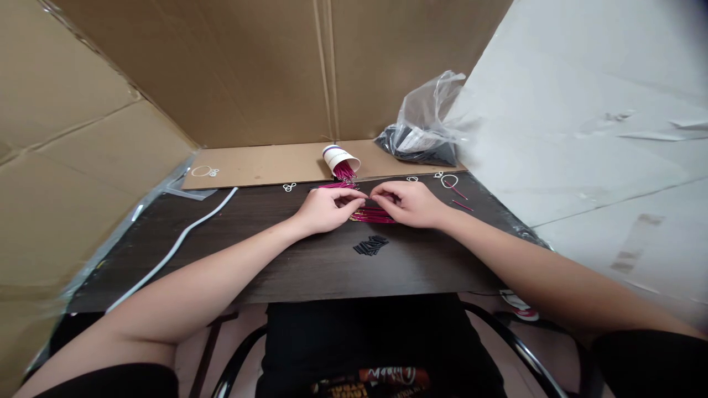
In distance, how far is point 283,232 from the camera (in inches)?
10.45

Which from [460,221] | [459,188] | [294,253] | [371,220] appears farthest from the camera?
[459,188]

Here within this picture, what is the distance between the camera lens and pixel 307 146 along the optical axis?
1.702 feet

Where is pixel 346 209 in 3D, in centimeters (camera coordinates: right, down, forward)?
(-0.2, 2.2, 29.9)

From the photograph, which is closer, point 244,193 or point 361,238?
point 361,238

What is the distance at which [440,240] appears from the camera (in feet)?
1.09

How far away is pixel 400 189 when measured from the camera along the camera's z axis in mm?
280

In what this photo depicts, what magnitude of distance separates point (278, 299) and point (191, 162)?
20.43 inches

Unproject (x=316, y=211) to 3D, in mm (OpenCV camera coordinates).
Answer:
(-49, 23, 277)

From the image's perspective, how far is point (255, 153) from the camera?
0.50m

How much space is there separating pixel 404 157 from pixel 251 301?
48.1cm

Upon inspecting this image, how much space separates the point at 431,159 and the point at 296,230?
0.39 m

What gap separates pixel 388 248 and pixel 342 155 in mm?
274

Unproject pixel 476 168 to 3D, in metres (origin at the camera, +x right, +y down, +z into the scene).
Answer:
(0.314, -0.102, 0.428)

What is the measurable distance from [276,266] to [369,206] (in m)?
0.23

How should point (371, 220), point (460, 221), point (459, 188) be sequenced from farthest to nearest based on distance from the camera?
point (459, 188)
point (371, 220)
point (460, 221)

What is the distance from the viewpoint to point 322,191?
285 millimetres

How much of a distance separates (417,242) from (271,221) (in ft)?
0.97

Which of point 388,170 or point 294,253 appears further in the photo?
point 388,170

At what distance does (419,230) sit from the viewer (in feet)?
1.12

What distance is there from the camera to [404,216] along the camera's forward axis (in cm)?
28.2

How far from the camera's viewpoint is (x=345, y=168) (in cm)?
43.8

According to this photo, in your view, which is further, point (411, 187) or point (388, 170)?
point (388, 170)
